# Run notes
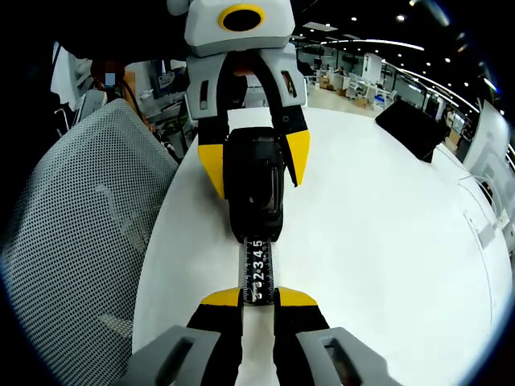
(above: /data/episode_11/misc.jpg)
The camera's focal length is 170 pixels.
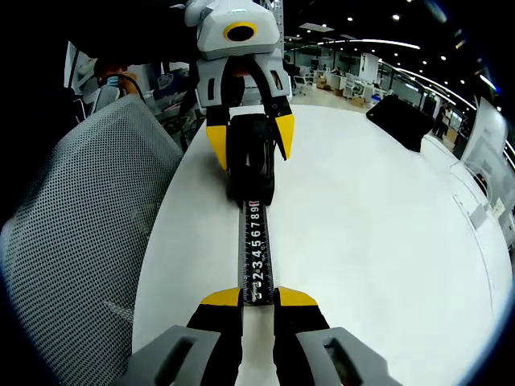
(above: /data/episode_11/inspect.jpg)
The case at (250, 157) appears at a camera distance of 154 millimeters.
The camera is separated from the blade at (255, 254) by 133 millimeters.
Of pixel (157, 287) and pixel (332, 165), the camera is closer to pixel (157, 287).
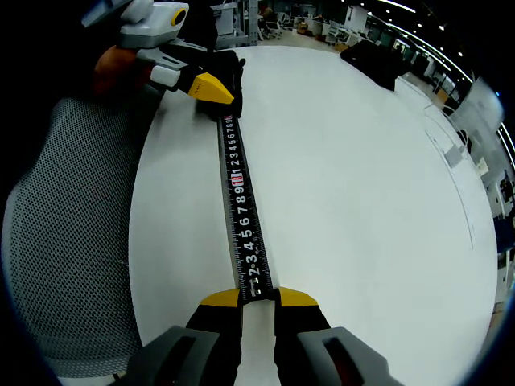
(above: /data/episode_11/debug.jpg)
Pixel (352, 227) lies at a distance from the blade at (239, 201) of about 108 millimeters.
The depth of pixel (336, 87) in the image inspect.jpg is 3028 millimeters.
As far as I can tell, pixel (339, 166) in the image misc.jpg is 232 millimeters from the camera.
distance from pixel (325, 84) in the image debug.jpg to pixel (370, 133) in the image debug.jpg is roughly 145 millimeters
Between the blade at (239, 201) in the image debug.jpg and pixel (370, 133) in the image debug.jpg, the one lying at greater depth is pixel (370, 133) in the image debug.jpg.
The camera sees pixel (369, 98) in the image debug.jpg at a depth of 252 millimeters.
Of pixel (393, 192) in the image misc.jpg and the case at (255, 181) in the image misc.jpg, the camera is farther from pixel (393, 192) in the image misc.jpg.
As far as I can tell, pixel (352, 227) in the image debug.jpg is 145 millimeters from the camera.
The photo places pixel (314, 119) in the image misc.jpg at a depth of 372 millimeters.
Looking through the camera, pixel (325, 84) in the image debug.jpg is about 255 millimeters away.
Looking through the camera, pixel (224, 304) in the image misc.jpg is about 80 millimeters away.
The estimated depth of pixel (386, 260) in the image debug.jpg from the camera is 131 millimeters.
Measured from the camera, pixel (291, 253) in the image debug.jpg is 136 millimeters away.
